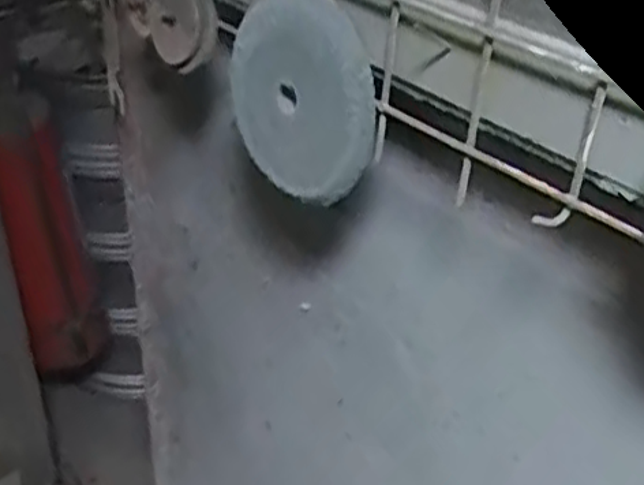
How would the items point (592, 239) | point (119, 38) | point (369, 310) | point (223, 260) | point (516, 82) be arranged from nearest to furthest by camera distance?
point (516, 82)
point (592, 239)
point (369, 310)
point (119, 38)
point (223, 260)

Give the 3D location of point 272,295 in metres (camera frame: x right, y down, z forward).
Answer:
(-0.038, 0.040, 0.611)

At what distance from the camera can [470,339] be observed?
47.2cm

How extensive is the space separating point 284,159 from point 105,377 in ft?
4.582

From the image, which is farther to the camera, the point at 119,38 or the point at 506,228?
the point at 119,38

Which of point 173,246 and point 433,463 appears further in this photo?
point 173,246

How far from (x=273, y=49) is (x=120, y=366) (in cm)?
141.3

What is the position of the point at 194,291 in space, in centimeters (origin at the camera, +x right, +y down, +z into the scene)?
(-11.0, 4.2, 69.7)

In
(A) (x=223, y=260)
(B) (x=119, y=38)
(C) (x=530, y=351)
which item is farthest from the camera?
(A) (x=223, y=260)

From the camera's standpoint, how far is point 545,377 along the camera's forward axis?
0.441 m

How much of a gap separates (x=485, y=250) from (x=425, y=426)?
146 mm

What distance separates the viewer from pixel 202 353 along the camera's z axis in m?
0.723

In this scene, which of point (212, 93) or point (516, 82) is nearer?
point (516, 82)

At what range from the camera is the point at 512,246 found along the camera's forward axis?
422 mm

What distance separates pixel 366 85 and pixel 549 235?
11.7 centimetres

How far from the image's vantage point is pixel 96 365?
5.440 ft

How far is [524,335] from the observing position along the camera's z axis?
444mm

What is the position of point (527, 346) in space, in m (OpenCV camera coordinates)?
(0.113, 0.057, 0.445)

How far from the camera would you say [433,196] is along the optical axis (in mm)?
444

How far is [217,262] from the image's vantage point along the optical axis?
66.3 cm

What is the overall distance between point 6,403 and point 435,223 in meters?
1.172

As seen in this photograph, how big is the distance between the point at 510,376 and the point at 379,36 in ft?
0.684

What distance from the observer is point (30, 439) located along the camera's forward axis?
4.803 feet
